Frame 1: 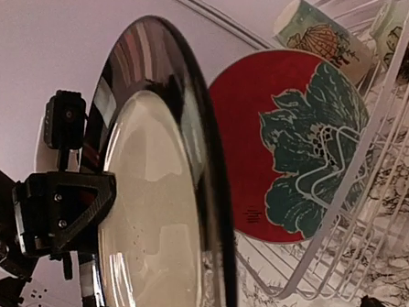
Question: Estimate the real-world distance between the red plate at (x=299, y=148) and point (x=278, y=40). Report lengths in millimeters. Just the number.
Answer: 178

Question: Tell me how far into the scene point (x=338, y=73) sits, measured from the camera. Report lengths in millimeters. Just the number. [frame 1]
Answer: 330

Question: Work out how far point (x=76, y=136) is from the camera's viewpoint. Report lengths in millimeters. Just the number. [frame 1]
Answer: 279

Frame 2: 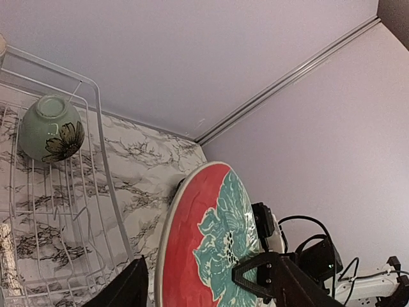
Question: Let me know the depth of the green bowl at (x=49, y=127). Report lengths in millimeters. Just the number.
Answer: 247

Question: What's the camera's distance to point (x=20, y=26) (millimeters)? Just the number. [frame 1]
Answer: 698

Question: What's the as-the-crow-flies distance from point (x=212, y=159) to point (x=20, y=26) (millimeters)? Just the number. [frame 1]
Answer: 864

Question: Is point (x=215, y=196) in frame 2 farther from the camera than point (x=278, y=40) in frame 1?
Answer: No

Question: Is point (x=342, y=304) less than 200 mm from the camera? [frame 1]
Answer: No

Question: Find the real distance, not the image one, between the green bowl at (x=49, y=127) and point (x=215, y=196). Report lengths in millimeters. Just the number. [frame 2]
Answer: 249

